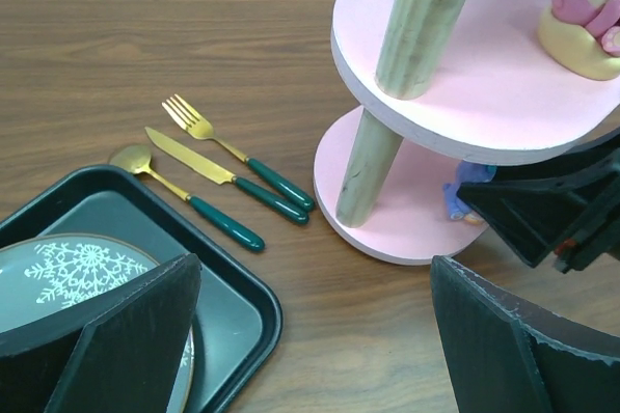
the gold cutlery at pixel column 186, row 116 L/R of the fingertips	Left.
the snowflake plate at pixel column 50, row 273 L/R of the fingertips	Left.
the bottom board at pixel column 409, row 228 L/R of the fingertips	Right.
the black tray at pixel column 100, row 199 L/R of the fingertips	Left.
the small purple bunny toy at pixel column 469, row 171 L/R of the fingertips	Right.
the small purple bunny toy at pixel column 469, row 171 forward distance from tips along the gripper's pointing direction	0.15m.
